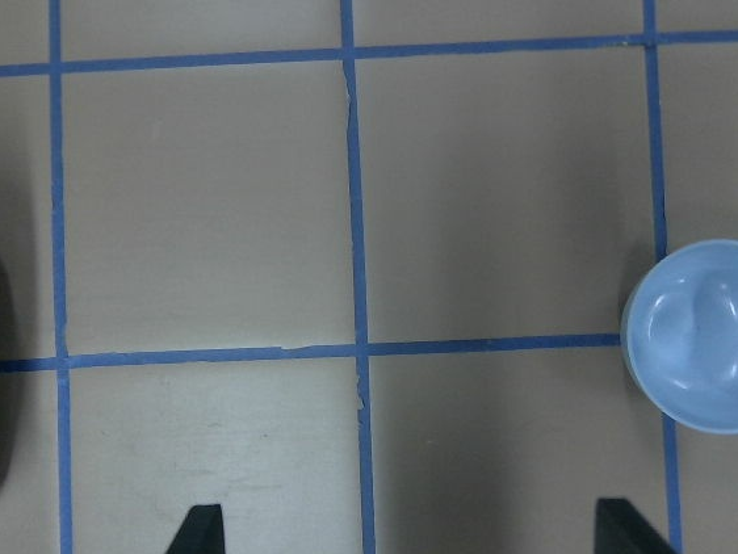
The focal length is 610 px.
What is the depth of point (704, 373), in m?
0.479
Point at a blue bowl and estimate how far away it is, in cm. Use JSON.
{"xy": [697, 334], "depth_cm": 48.2}
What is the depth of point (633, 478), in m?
0.482
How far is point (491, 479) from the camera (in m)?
0.483
